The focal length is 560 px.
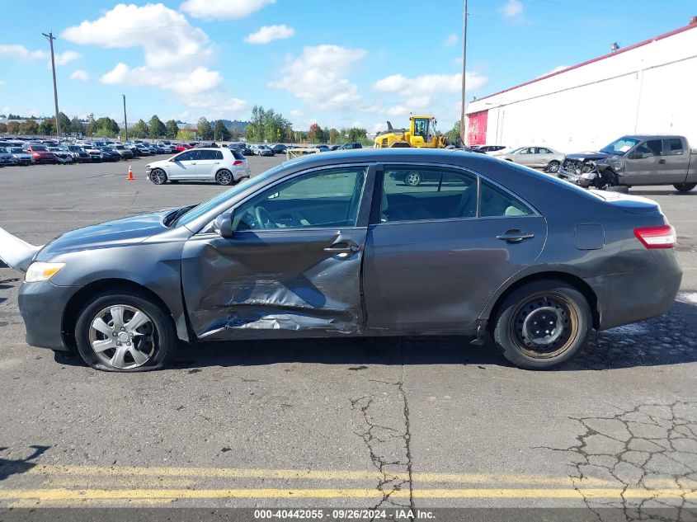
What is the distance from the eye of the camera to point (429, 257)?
13.6 ft

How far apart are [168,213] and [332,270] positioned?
1978mm

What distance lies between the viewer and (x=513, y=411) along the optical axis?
3.74 meters

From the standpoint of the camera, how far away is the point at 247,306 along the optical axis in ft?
13.9

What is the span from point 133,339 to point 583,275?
11.4ft

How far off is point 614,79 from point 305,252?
35493mm

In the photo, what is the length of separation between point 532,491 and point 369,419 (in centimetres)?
112

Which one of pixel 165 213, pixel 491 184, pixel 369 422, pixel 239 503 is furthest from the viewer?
pixel 165 213

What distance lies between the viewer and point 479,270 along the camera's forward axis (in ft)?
13.7

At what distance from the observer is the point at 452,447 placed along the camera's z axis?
10.9 feet

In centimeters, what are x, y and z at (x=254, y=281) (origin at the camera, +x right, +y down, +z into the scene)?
(-71, 16, 420)

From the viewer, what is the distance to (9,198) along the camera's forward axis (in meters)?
18.1

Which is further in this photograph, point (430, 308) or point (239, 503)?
point (430, 308)

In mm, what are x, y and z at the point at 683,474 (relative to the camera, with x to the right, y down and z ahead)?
(1830, 1167, 3049)

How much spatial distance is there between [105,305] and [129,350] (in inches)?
15.3

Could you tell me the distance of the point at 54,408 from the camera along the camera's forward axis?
12.5ft

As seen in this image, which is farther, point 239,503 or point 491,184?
point 491,184

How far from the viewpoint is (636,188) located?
22062 mm

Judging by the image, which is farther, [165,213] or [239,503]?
[165,213]

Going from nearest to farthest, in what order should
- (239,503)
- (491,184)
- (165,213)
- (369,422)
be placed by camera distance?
(239,503) < (369,422) < (491,184) < (165,213)

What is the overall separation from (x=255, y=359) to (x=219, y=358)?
30 centimetres

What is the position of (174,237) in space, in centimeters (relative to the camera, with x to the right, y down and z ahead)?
(-132, -17, 422)

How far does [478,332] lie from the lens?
435 centimetres
